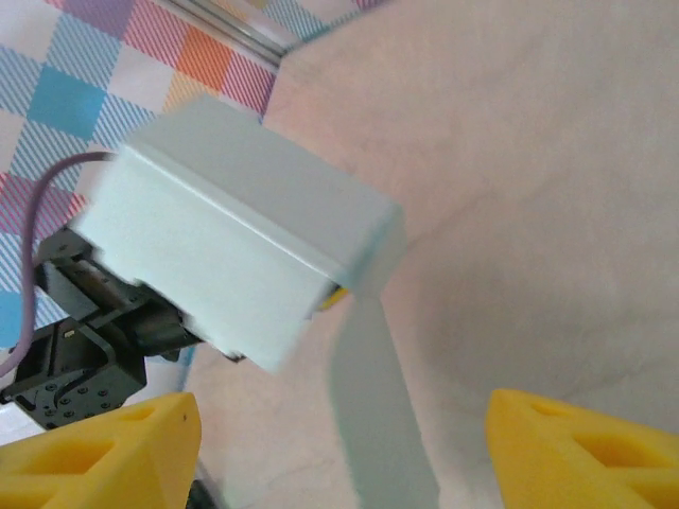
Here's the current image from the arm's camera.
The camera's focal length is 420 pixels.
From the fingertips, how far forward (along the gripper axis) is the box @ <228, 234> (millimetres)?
63mm from the fingertips.
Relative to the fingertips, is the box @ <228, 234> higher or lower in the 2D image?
The box @ <228, 234> is higher in the 2D image.
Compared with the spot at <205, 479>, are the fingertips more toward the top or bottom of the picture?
The fingertips are closer to the top edge than the spot at <205, 479>.
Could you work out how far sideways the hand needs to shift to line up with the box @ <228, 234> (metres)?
Estimate: 0.038m left.
